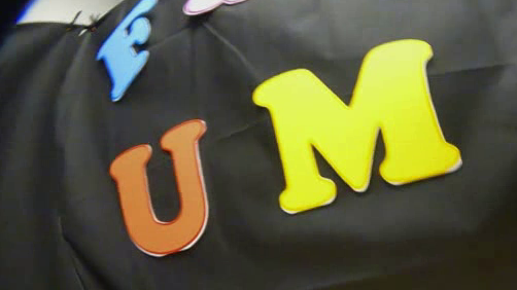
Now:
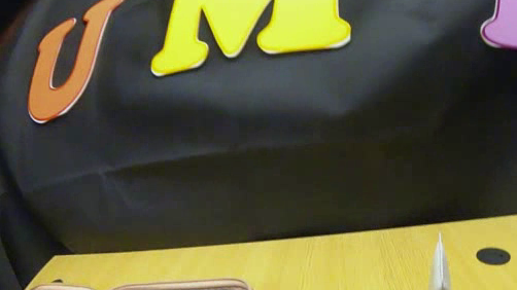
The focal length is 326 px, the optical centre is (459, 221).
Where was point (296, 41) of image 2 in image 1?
[417, 171]
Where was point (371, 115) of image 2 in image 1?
[498, 222]
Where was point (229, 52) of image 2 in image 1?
[357, 187]
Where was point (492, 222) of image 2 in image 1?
out of view
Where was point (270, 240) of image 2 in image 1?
out of view
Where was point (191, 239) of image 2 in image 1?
out of view
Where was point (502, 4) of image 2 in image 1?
out of view
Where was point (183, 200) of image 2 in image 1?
out of view
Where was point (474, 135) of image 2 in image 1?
out of view
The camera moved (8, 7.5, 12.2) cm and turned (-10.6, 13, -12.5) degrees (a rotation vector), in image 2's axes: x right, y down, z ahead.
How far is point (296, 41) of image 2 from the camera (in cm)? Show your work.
In image 1: (417, 171)
Lens distortion: too large to triangulate
Depth ≈ 36.6 cm
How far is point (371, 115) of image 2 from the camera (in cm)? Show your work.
In image 1: (498, 222)
Lens distortion: too large to triangulate
Depth ≈ 45.5 cm
